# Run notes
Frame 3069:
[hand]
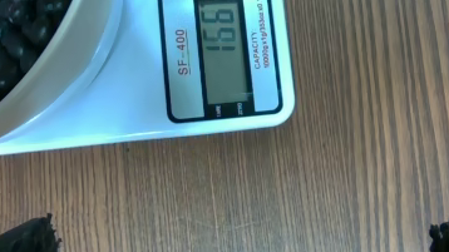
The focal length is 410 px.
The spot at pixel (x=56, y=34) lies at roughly 116 mm from the camera.
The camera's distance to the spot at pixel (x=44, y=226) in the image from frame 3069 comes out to 97 mm.
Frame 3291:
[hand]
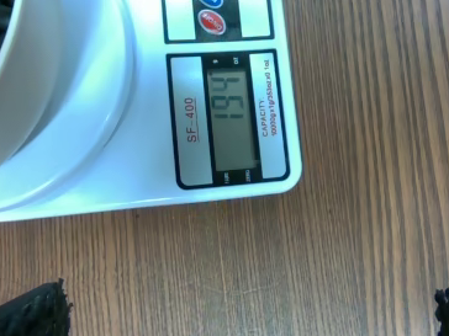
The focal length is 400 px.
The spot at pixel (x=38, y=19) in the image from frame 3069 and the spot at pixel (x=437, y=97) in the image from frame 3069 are 198 mm apart.
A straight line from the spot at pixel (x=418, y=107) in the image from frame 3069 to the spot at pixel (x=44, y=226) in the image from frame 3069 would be 191 mm long.
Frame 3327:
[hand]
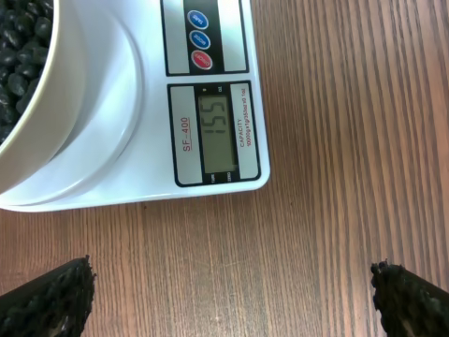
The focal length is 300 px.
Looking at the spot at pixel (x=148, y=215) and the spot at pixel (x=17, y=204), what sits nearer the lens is the spot at pixel (x=17, y=204).
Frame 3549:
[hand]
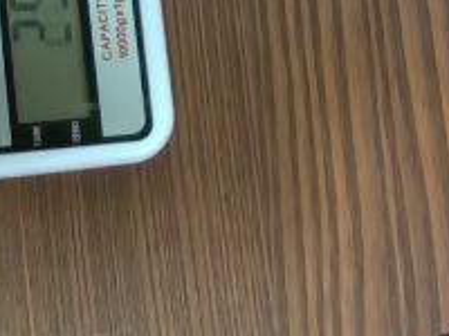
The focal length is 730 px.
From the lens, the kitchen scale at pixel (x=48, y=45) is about 193 mm away.
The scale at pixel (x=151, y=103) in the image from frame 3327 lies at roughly 200 mm from the camera.
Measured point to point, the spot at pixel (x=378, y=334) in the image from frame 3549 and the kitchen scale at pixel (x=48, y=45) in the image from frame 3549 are 128 mm apart.
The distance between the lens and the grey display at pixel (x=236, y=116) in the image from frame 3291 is 201 mm.
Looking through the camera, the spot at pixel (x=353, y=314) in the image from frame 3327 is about 205 mm away.
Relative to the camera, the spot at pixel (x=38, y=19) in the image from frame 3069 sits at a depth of 163 mm.
